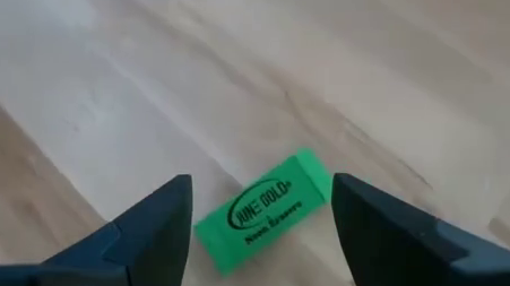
How far do you have to raise or lower the gripper, in its own frame, to point straight at the green eraser at (249, 222)? Give it in inches.
0.8in down
Could you work out how far sideways the hand must move to line up with the green eraser at (249, 222)? Give it in inches.
0.2in left
how far in front of the tool tip is the green eraser at (249, 222), along the approach
Give it in inches.
0.4in
